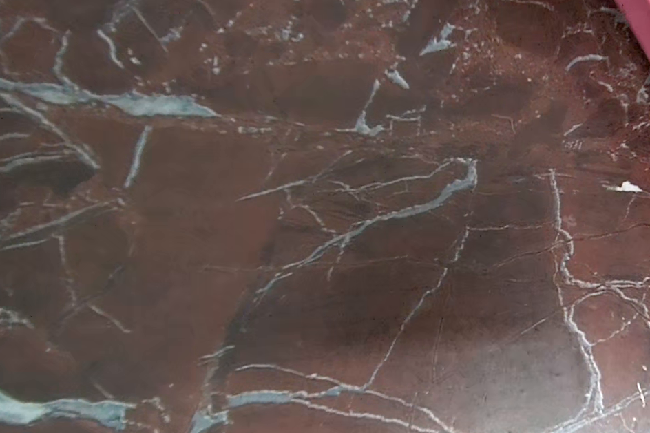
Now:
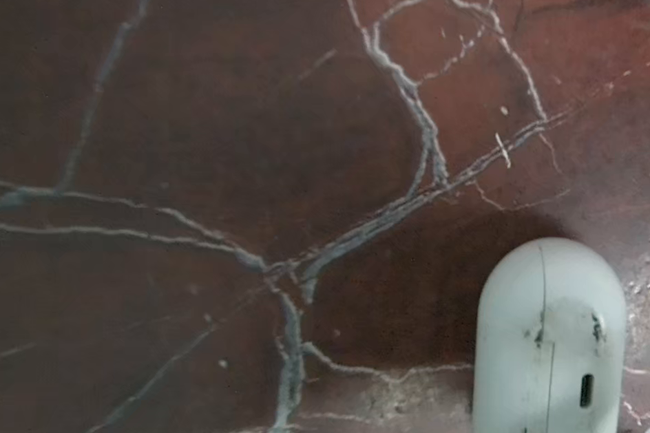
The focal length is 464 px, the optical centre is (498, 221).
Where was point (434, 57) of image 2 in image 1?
[605, 329]
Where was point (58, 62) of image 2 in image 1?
[384, 309]
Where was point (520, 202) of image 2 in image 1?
[648, 432]
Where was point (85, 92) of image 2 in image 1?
[395, 329]
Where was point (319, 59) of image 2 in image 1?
[535, 323]
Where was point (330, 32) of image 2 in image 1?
[544, 307]
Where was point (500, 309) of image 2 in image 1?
out of view
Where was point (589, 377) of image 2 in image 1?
out of view
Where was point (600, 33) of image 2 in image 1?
out of view
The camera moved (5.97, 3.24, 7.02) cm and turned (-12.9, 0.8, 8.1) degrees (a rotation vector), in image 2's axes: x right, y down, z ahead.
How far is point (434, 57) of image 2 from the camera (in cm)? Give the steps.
In image 1: (605, 329)
Lens distortion: small, but non-square pixels can throw off triangulation
Estimated depth ≈ 12.2 cm
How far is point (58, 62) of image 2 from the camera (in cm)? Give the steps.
In image 1: (384, 309)
Lens distortion: small, but non-square pixels can throw off triangulation
Estimated depth ≈ 10.9 cm
